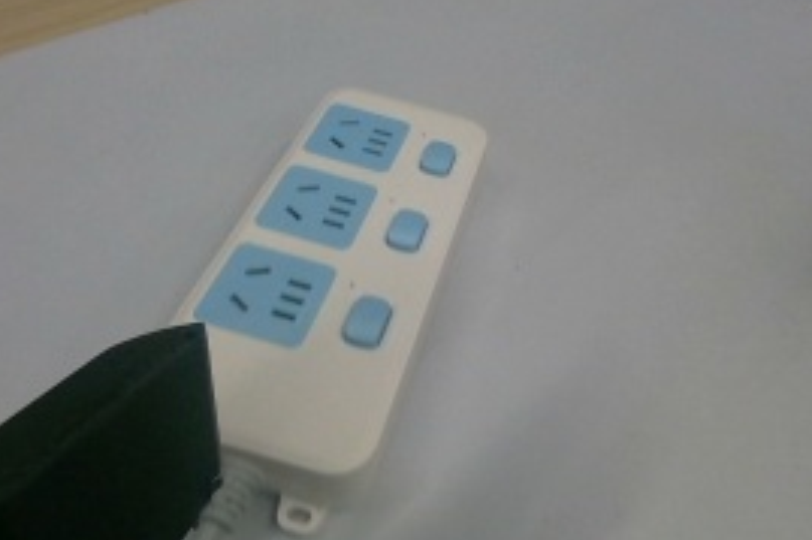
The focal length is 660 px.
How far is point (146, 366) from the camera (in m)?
0.073
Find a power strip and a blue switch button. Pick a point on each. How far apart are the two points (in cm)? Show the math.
Power strip: pixel (312, 297), depth: about 20.8 cm
Blue switch button: pixel (363, 327), depth: about 20.4 cm
Offset in the image plane: about 1.9 cm
Depth offset = 20.8 - 20.4 = 0.4 cm
Total distance = sqrt(offset in the image plane^2 + depth offset^2) = sqrt(1.9^2 + 0.4^2) = 1.9 cm
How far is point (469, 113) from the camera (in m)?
0.329
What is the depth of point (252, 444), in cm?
17.8
